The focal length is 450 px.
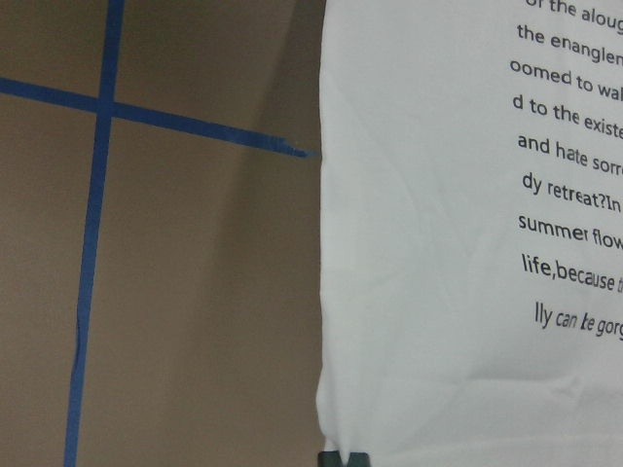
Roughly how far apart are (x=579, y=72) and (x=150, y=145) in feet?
0.862

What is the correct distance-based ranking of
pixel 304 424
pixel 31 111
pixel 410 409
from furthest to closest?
pixel 304 424
pixel 31 111
pixel 410 409

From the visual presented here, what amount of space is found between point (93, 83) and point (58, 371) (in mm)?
208

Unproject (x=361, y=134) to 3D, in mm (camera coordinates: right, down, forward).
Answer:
(23, -47, 208)

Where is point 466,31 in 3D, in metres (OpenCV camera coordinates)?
(0.078, -0.103, 0.227)

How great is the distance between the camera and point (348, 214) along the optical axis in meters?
0.197

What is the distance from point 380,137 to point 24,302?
10.97 inches

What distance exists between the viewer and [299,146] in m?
0.310

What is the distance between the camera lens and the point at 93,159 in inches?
12.24

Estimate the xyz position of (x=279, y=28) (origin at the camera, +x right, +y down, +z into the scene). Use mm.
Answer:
(-21, -134, 292)

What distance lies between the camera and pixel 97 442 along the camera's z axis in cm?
34.5

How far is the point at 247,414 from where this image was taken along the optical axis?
35.2 centimetres

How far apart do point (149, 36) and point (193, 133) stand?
66 mm

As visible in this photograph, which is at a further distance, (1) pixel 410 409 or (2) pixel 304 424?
(2) pixel 304 424

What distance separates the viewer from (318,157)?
0.312 m

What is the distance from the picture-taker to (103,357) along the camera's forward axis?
0.334 m

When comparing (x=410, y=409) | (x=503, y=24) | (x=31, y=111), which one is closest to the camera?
(x=410, y=409)

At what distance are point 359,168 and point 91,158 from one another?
205mm

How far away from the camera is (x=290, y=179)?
31.6 centimetres

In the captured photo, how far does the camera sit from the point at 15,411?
0.336m

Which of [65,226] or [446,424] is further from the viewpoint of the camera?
[65,226]

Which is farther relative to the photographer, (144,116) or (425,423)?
(144,116)

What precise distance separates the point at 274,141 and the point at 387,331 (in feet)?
0.548
